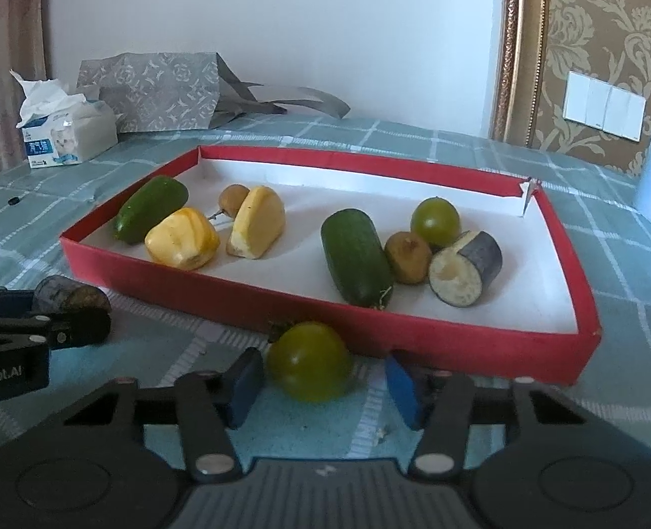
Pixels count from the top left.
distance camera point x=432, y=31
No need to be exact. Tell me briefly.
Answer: About 61 cm from the camera.
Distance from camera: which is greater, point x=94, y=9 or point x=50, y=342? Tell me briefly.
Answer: Farther: point x=94, y=9
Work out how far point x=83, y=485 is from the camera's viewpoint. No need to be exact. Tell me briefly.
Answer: 4 cm.
